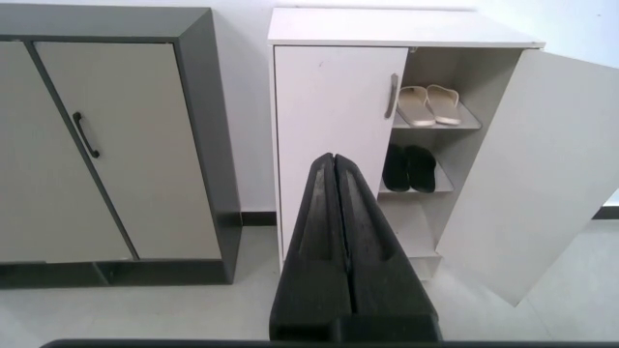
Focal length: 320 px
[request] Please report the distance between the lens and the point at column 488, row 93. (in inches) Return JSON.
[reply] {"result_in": 26.8}
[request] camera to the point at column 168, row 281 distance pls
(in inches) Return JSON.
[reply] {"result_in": 38.9}
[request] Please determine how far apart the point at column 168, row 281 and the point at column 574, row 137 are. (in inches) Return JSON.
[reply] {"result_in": 41.8}
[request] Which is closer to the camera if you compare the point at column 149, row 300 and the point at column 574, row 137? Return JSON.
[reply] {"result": "point at column 574, row 137"}
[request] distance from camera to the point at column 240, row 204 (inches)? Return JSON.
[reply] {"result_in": 44.3}
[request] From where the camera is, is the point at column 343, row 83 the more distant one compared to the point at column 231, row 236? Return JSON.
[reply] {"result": false}
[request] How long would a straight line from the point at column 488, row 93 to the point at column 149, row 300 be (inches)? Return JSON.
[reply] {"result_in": 41.5}
